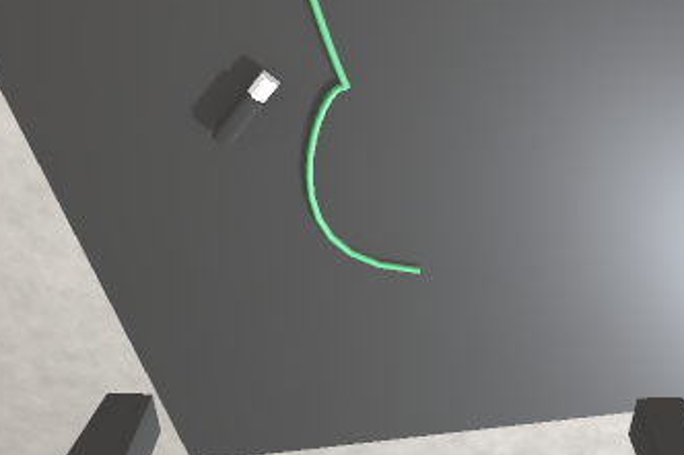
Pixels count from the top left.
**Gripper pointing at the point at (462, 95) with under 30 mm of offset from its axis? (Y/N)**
N

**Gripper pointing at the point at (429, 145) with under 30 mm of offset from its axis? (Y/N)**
N

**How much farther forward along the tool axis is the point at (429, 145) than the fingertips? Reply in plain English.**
Looks like 270 mm.

